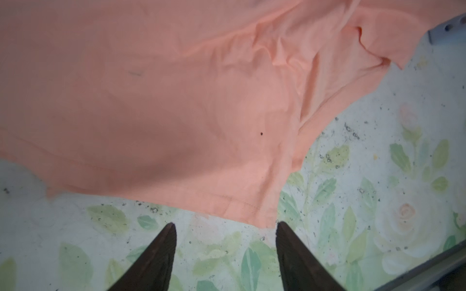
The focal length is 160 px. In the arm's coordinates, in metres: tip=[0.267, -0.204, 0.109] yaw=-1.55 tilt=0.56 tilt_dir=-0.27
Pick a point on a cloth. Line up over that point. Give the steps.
Cloth: pixel (173, 102)
Where the gripper would land: (210, 193)
Error right in the picture ~ -0.042 m
Error up in the picture ~ 0.098 m
Picture right, in the arm's axes = (cos(yaw), sin(yaw)) = (cos(-1.55), sin(-1.55)) = (0.021, -1.000)
Picture up, in the arm's axes = (-sin(yaw), cos(yaw)) = (1.000, 0.021)
Move = error right * picture right + error up * picture up = -0.042 * (0.021, -1.000) + 0.098 * (1.000, 0.021) = (0.097, 0.044) m
Goal = tip + move = (0.267, -0.204) + (0.097, 0.044) = (0.364, -0.160) m
Length of the move = sqrt(0.097**2 + 0.044**2) = 0.107 m
Lined up already (within 0.02 m)? 0.107 >= 0.02, so no
